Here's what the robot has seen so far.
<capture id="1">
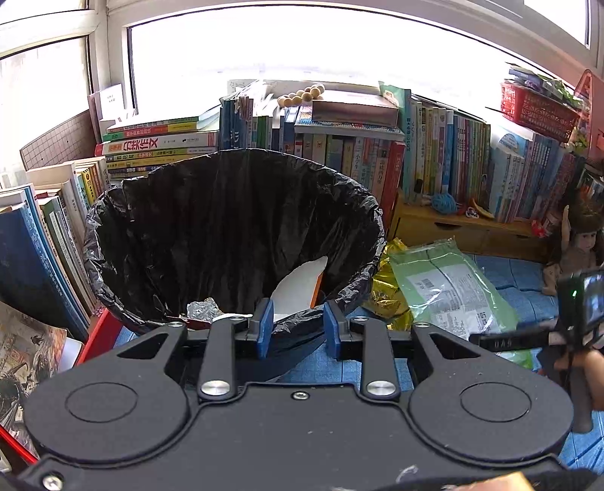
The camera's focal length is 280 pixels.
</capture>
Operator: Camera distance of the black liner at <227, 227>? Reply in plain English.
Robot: About 365 mm.
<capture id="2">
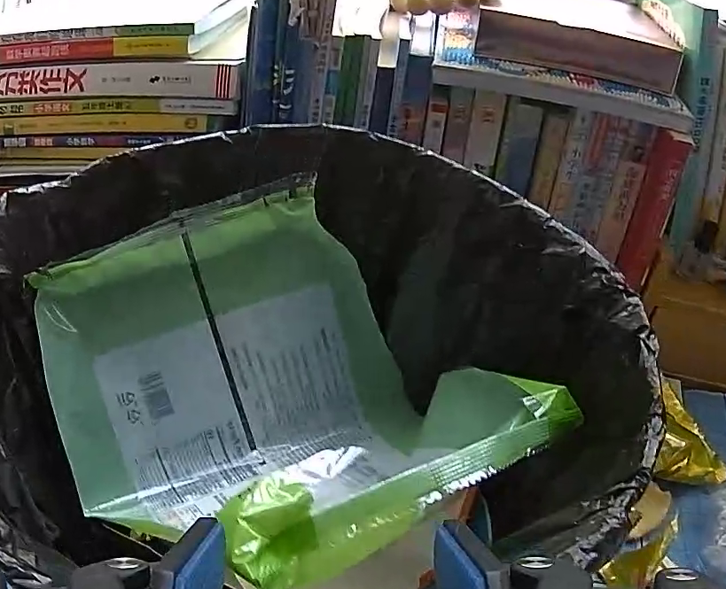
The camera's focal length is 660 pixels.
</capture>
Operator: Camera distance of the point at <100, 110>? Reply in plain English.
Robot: Roughly 467 mm.
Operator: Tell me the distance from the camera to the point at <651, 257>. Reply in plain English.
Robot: Close to 508 mm.
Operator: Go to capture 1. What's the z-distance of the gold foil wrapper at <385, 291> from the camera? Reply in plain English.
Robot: It's 450 mm away.
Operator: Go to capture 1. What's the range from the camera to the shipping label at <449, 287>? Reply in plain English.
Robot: Depth: 420 mm.
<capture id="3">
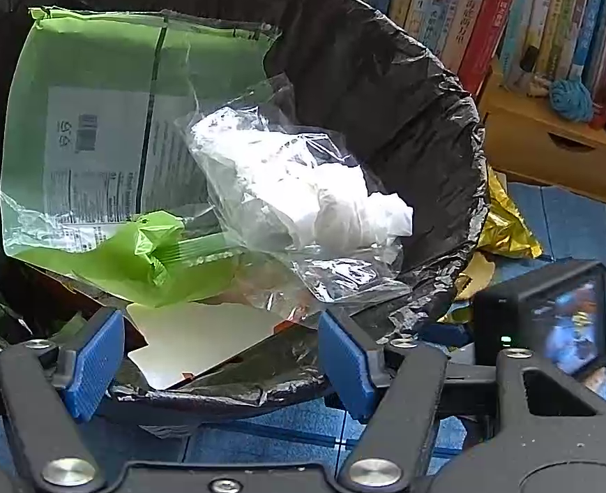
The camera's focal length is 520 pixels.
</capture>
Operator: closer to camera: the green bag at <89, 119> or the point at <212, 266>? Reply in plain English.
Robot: Going with the point at <212, 266>.
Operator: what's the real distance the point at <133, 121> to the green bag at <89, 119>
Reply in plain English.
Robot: I'd say 29 mm.
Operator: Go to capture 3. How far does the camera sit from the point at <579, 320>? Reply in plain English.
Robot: Roughly 232 mm from the viewpoint.
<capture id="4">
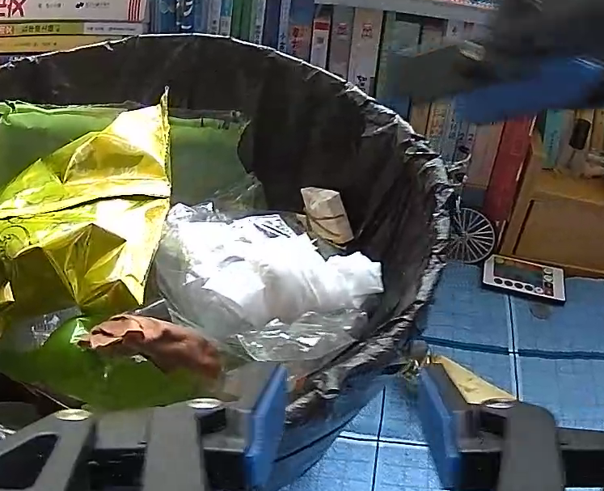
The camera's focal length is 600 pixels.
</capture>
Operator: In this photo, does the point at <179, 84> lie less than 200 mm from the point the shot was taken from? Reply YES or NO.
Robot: NO
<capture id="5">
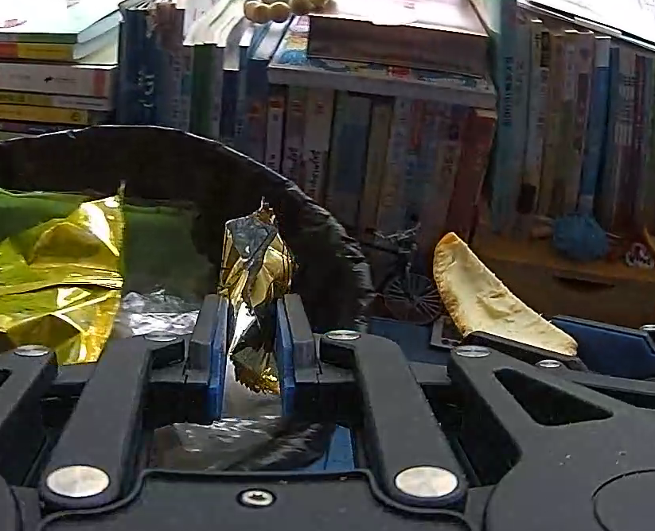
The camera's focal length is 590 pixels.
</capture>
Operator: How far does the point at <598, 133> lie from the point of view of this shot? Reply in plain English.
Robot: 541 mm or so.
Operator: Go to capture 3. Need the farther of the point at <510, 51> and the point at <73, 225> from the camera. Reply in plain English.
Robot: The point at <510, 51>, it's more distant.
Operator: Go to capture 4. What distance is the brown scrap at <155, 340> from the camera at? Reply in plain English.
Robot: 229 mm.
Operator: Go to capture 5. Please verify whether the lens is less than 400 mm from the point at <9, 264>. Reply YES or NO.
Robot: YES
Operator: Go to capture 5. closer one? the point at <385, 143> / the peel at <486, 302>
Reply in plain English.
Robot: Closer: the peel at <486, 302>
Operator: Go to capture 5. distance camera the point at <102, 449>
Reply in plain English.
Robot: Around 68 mm.
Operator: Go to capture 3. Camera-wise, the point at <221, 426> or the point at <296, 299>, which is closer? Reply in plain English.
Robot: The point at <296, 299> is closer to the camera.
